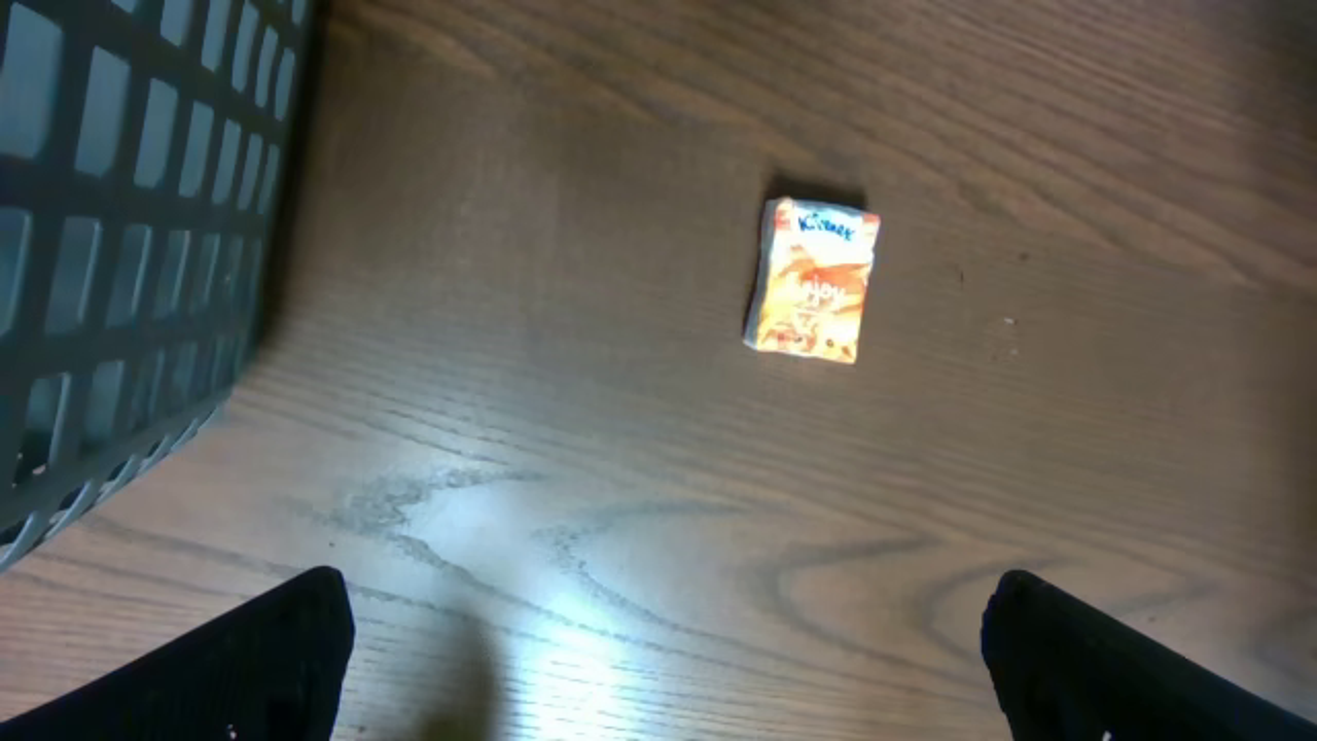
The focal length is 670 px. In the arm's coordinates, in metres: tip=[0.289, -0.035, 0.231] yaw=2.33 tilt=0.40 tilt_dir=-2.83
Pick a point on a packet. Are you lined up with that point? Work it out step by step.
Packet: at (820, 235)
Spot straight below the gripper: (573, 392)
Error right in the image ~ 0.112 m
Error up in the image ~ 0.076 m
Image right, in the arm's axes = (cos(yaw), sin(yaw)) = (cos(2.33), sin(2.33)) = (-0.688, 0.725)
Image up, in the arm's axes = (-sin(yaw), cos(yaw)) = (-0.725, -0.688)
Move = error right * image right + error up * image up = 0.112 * (-0.688, 0.725) + 0.076 * (-0.725, -0.688) = (-0.132, 0.029) m
New position = tip + move = (0.289, -0.035) + (-0.132, 0.029) = (0.157, -0.006) m
Distance to move = sqrt((-0.132)**2 + 0.029**2) = 0.135 m
Lined up (within 0.02 m)? 0.135 >= 0.02, so no
